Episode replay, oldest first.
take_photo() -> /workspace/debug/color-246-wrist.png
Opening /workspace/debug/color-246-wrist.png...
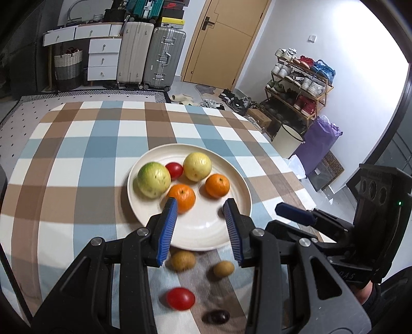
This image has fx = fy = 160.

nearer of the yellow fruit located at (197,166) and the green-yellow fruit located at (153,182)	the green-yellow fruit
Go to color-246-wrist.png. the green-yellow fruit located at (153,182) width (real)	5 centimeters
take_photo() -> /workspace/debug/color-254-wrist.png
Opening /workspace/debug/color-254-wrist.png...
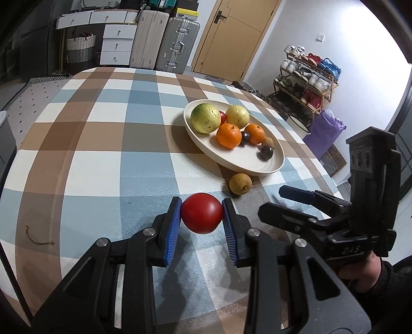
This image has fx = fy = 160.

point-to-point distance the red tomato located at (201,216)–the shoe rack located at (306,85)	184 centimeters
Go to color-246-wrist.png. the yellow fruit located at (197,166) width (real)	5 centimeters
